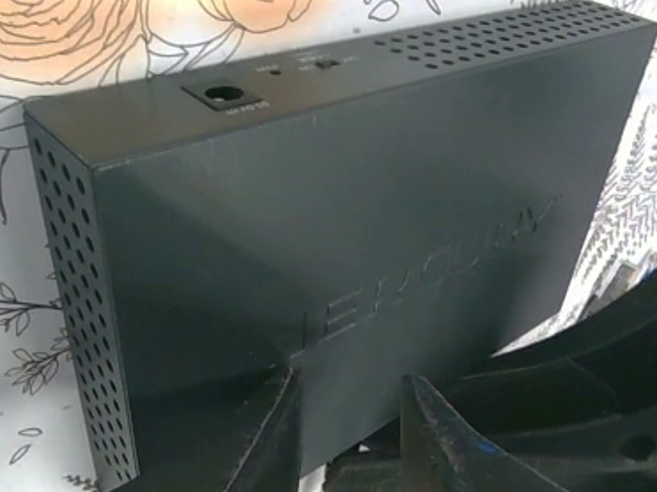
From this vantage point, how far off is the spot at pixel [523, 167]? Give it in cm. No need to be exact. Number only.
18
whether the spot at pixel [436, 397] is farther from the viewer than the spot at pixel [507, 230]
no
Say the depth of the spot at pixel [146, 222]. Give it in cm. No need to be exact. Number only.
10
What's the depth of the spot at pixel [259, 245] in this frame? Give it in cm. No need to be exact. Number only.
12
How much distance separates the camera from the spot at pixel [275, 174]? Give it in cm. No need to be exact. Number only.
12
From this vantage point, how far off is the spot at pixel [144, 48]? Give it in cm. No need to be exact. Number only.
12
